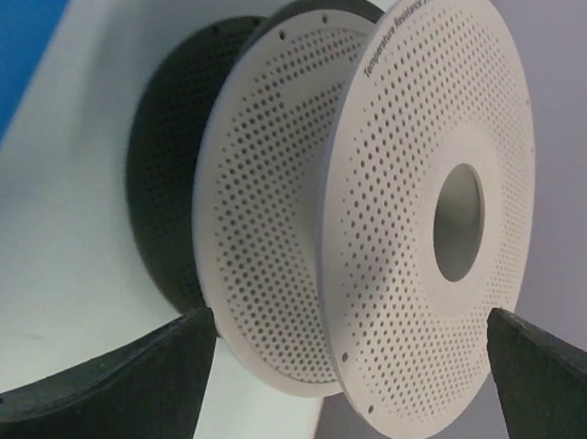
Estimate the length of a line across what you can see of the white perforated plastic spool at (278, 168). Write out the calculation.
Physical size ≈ 16.0 cm
Endpoints: (258, 377), (293, 17)
Apparent size = √((293 - 258)² + (377 - 17)²) = 362 px
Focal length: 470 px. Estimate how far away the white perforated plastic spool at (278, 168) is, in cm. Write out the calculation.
Depth = focal length × physical size / apparent size = 470 × 16.0 / 362 = 20.8 cm
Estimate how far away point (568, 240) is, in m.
0.35
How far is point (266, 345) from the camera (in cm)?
21.1
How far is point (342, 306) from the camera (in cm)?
16.1
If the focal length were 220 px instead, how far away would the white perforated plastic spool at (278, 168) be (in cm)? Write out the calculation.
Depth = focal length × physical size / apparent size = 220 × 16.0 / 362 = 9.7 cm
